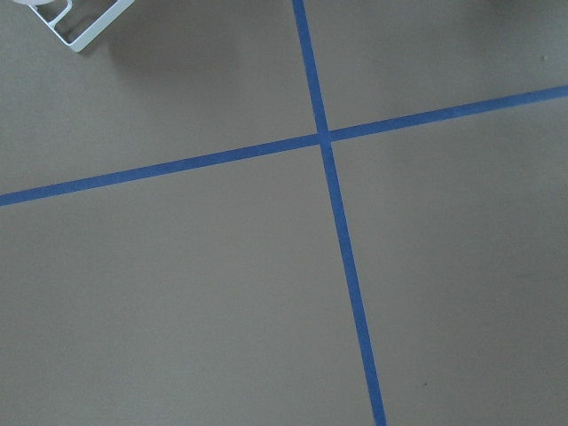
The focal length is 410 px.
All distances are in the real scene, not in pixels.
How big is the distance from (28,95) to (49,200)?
9.7 cm

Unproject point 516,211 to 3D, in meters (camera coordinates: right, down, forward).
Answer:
(0.203, -0.003, 0.359)

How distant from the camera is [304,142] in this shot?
36.5 cm

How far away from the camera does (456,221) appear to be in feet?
1.181

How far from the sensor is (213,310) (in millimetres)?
361

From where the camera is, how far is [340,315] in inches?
14.13

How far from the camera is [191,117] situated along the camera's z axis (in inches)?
14.50

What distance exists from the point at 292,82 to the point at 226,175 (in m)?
0.102

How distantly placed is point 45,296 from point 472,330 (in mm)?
375

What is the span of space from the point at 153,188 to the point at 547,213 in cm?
34.5

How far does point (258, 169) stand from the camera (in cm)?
36.5

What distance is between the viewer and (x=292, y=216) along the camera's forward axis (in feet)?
1.191

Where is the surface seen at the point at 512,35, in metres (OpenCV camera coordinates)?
(0.203, -0.160, 0.365)

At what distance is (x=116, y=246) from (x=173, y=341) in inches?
3.84

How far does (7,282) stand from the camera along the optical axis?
1.201 feet

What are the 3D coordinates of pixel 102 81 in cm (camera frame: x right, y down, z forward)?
(-16.4, -12.1, 37.1)

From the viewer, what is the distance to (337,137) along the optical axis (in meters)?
0.365

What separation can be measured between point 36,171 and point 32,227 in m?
0.050
